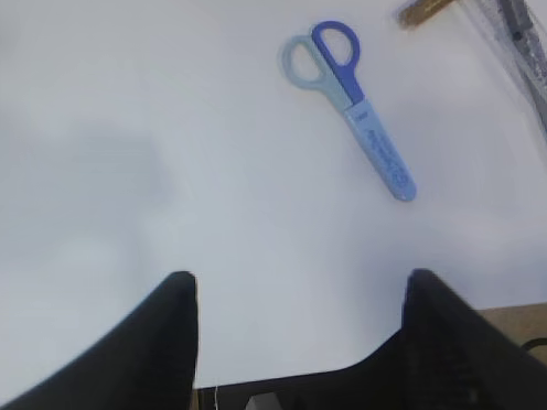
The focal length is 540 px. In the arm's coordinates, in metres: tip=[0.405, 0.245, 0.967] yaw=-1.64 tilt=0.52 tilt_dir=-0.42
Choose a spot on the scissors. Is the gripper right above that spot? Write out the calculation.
Scissors: pixel (336, 81)
Where the gripper would land: (230, 259)
Offset right in the picture ≈ 0.063 m
Offset up in the picture ≈ 0.110 m
Picture right, in the arm's axes = (cos(yaw), sin(yaw)) = (cos(-1.64), sin(-1.64)) = (-0.069, -0.998)
Picture up, in the arm's axes = (-sin(yaw), cos(yaw)) = (0.998, -0.069)
Move = offset right × picture right + offset up × picture up = 0.063 × (-0.069, -0.998) + 0.110 × (0.998, -0.069) = (0.105, -0.070) m
Target = tip + move = (0.405, 0.245) + (0.105, -0.070) = (0.510, 0.175) m
Length of the move = √(0.105² + (-0.070)²) = 0.126 m
Lined up (within 0.02 m)? 0.126 ≥ 0.02, so no
